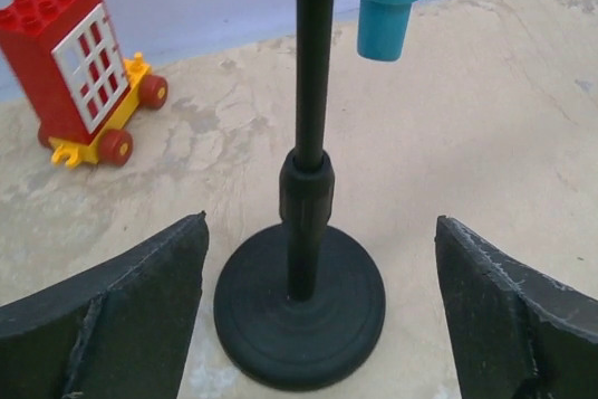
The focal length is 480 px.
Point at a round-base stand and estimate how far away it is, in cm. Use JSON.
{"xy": [298, 342], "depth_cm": 28.2}
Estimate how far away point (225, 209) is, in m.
0.353
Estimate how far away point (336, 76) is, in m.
0.457
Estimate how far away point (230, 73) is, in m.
0.446
